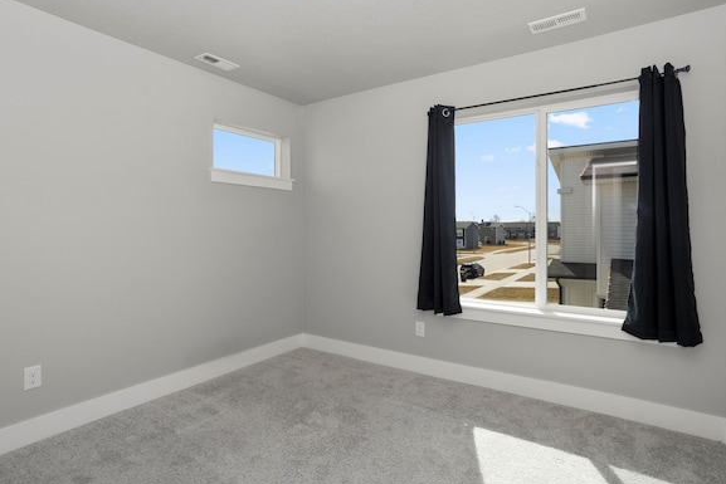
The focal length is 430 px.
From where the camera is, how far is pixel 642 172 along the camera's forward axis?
2.57 meters

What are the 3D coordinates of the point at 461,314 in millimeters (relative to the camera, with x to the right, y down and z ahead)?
(765, 569, 3358)

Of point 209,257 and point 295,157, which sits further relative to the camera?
point 295,157

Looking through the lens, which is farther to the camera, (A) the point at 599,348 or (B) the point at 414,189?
(B) the point at 414,189

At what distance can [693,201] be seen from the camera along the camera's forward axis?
2517 mm

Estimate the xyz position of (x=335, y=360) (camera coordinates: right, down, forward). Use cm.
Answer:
(-25, 107, 386)

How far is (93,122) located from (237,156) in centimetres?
124

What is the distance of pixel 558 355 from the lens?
2969mm

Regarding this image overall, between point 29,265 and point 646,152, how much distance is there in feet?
11.9

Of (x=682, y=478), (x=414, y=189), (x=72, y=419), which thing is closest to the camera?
(x=682, y=478)

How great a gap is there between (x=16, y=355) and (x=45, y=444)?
52 centimetres

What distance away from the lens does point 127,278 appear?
2825 millimetres

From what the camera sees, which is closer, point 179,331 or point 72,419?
point 72,419

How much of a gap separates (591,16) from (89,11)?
9.57 ft

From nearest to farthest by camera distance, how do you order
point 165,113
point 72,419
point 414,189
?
point 72,419 → point 165,113 → point 414,189

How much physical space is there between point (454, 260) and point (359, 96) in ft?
5.72

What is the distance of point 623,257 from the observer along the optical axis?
289 centimetres

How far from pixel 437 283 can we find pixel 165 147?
2.26m

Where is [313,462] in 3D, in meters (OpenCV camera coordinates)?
(-0.26, 1.14, 2.22)

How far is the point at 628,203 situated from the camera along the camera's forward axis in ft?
9.38

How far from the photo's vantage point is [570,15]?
2487mm

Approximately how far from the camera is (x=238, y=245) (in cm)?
362

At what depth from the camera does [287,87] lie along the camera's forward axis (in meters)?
3.68
